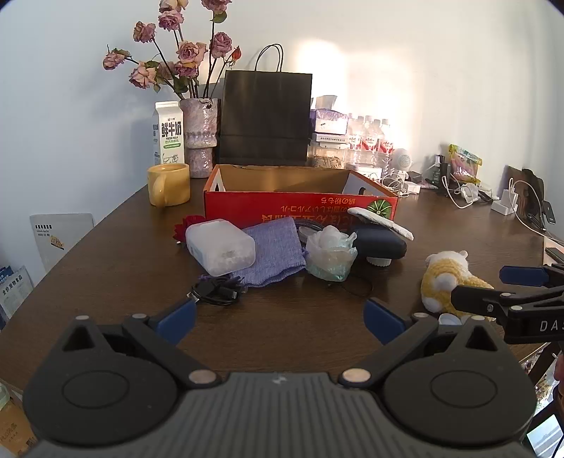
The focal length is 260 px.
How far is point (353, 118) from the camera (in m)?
0.80
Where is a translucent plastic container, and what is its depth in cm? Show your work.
Location: (224, 250)
Opposite edges: (191, 254), (252, 238)
Apparent span = √((252 − 191)² + (254 − 238)²) = 63 px
Real span ≈ 7.9 cm
Distance = focal length × real span ÷ apparent span = 260 × 7.9 ÷ 63 = 32.6 cm
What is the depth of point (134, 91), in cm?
70.6
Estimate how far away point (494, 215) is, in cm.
66.7
